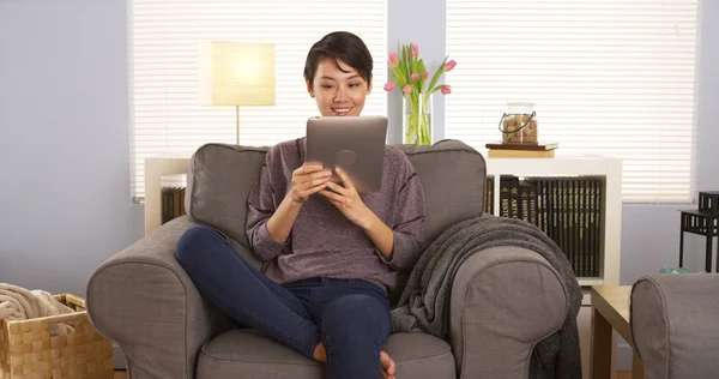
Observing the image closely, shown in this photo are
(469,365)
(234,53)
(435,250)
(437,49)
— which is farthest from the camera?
(437,49)

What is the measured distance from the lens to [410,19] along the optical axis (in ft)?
11.1

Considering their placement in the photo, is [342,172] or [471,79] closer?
[342,172]

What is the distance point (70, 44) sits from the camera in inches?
133

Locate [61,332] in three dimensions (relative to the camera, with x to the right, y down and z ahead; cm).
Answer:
(-95, 45, 262)

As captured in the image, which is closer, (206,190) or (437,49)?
(206,190)

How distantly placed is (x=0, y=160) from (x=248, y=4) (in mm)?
1215

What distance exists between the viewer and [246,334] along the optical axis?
6.44 feet

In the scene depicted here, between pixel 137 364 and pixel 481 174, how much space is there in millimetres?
1108

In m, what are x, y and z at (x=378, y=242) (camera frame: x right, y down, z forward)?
(0.05, 0.14, 2.14)

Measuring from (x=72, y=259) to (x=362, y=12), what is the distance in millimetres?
1604

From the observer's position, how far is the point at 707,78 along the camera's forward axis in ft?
11.1

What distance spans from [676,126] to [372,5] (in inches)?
54.9

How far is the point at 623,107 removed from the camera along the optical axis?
138 inches

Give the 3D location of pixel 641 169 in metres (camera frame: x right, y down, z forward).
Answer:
(1.22, -0.09, 3.55)

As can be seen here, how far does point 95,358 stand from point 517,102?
1.87m

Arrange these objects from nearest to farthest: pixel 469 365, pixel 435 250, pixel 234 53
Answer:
1. pixel 469 365
2. pixel 435 250
3. pixel 234 53

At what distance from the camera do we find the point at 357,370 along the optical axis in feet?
5.68

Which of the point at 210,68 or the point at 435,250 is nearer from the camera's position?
the point at 435,250

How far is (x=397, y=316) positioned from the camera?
203 cm

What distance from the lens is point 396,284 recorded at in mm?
2252

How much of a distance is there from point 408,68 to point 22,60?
158cm

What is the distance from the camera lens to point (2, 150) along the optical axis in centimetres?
341
